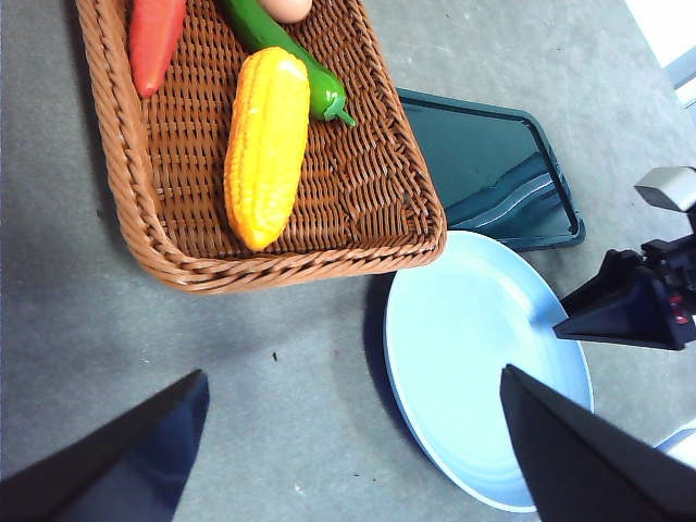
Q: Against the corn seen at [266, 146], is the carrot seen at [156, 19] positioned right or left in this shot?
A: Left
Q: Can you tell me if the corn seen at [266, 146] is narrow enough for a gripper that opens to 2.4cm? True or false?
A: False
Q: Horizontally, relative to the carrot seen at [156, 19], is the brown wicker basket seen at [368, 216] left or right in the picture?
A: Right
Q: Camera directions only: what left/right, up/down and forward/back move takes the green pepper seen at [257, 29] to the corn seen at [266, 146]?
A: 1.9cm right; 9.7cm down; 6.7cm back
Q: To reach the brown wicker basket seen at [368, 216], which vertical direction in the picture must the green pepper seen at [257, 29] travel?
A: Down
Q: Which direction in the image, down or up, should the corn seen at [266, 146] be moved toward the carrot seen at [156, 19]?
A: Up
